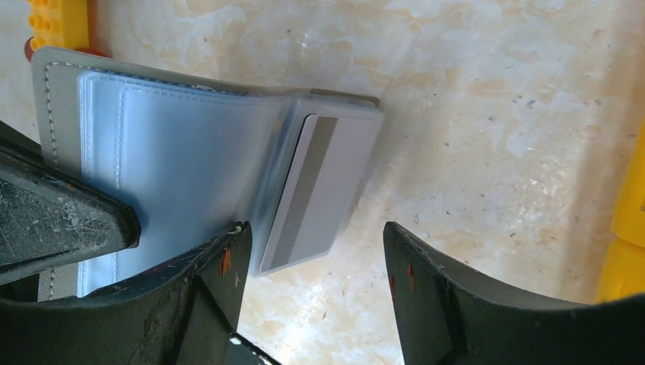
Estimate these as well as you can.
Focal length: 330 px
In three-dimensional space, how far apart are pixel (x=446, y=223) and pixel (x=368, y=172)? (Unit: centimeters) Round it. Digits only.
6
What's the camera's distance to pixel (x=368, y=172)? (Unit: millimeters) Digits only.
208
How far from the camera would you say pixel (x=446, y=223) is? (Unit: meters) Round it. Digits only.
0.20
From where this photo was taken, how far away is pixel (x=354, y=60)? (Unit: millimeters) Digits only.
193
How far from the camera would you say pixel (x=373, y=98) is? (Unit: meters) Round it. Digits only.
0.20
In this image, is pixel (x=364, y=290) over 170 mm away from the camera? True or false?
true
